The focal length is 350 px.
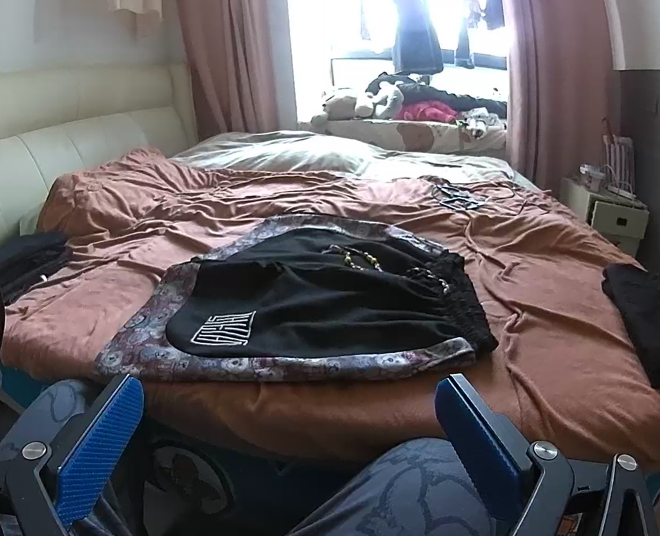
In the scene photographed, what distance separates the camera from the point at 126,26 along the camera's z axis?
1.245 meters

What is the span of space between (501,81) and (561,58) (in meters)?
0.787

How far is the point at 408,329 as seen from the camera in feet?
1.247

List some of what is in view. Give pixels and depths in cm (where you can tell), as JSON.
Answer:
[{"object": "black pants", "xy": [322, 309], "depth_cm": 42.8}, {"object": "beaded chain", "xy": [358, 258]}, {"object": "patterned pajama leg", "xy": [407, 518]}]

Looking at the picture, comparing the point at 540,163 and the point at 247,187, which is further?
the point at 540,163

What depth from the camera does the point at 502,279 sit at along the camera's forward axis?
524 millimetres

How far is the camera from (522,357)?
1.176 ft

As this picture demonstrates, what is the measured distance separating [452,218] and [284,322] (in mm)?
471

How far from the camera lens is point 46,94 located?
92.1 centimetres

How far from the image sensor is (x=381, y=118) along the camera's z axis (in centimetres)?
164.9

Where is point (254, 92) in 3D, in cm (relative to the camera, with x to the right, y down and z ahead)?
(-36.7, -90.8, 167.7)

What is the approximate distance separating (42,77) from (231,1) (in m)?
1.073

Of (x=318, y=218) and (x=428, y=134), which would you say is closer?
(x=318, y=218)

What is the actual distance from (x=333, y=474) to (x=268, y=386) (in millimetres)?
129

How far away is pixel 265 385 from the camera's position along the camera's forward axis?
0.344 m

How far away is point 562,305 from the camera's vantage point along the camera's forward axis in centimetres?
45.1

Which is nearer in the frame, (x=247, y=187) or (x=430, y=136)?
(x=247, y=187)

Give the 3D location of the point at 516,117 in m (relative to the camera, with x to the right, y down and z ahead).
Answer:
(0.988, -0.780, 1.583)
